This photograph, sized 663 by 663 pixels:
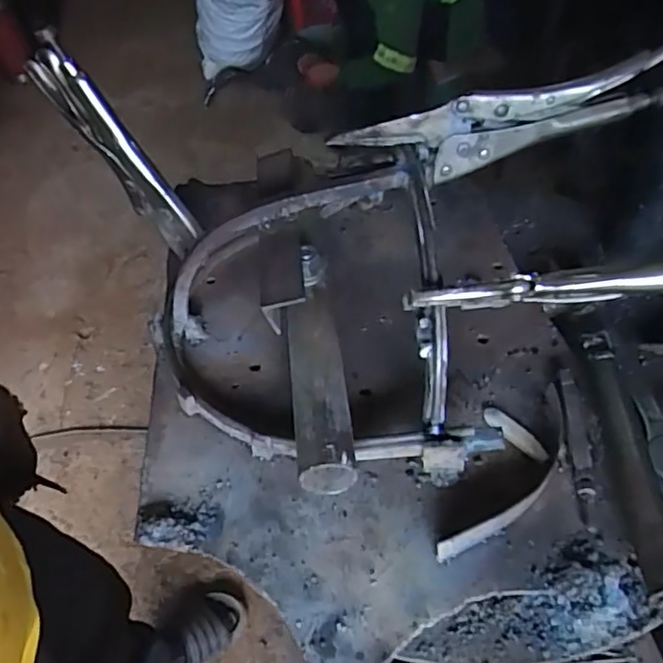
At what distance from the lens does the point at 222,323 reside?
0.448m

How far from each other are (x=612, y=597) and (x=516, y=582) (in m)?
0.053

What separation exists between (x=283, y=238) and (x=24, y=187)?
205.2cm

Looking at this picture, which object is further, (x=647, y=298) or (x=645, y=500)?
(x=647, y=298)

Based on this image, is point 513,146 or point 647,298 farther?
point 647,298

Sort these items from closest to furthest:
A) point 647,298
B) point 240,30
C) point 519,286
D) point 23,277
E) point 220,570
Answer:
1. point 519,286
2. point 647,298
3. point 220,570
4. point 23,277
5. point 240,30

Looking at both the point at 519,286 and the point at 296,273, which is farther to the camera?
the point at 296,273

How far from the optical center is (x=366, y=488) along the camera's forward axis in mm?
357

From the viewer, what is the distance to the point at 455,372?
414mm

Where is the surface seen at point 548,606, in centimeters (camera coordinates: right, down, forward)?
(11.8, 15.0, 32.7)

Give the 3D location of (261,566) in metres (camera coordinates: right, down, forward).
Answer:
(-0.038, 0.128, 0.326)

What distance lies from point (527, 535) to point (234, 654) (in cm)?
90.1

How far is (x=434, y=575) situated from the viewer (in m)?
0.320

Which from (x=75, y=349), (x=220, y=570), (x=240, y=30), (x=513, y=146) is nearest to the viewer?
(x=513, y=146)

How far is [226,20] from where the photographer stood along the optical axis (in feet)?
7.609

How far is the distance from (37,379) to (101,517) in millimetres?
443

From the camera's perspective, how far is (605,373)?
1.279ft

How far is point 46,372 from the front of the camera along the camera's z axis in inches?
59.47

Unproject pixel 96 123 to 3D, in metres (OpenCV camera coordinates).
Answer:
(-0.157, -0.139, 0.401)

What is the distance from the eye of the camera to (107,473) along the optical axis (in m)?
1.318

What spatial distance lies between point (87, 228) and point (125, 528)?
3.272ft

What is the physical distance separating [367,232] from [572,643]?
34.1 centimetres

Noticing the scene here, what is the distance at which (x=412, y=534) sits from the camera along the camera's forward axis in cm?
33.6
